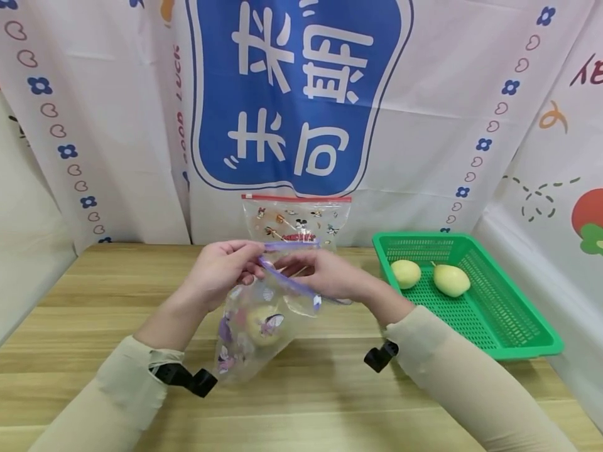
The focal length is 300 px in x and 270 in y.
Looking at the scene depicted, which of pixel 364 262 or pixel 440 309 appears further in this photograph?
pixel 364 262

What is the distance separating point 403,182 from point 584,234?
14.62 inches

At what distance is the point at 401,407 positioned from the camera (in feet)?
1.61

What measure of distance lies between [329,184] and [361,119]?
0.569 feet

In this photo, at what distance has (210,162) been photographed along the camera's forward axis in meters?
0.65

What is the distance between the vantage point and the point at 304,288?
42.7 centimetres

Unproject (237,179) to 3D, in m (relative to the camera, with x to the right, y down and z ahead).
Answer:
(-0.143, -0.115, 0.687)

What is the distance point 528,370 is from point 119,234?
3.232 feet

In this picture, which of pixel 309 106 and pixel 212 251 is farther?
pixel 309 106

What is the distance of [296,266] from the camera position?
483 mm

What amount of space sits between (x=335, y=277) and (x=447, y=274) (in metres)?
0.39

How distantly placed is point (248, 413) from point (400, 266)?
0.43 m

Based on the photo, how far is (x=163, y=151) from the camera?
598 millimetres

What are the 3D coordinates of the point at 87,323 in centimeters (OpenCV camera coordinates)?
(-39.7, 20.1, 58.5)

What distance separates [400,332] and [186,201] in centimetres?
60.6

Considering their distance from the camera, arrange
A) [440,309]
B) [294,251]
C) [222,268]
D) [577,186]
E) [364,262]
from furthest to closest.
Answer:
[364,262] → [440,309] → [577,186] → [294,251] → [222,268]

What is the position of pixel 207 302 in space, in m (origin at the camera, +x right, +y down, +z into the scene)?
(-0.117, 0.106, 0.385)

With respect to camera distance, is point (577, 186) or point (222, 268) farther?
point (577, 186)

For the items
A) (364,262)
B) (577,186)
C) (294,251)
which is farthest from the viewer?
(364,262)

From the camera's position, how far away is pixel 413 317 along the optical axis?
36.2cm

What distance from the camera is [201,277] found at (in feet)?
1.25

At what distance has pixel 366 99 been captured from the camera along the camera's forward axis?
0.63 m

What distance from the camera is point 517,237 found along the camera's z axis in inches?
27.23
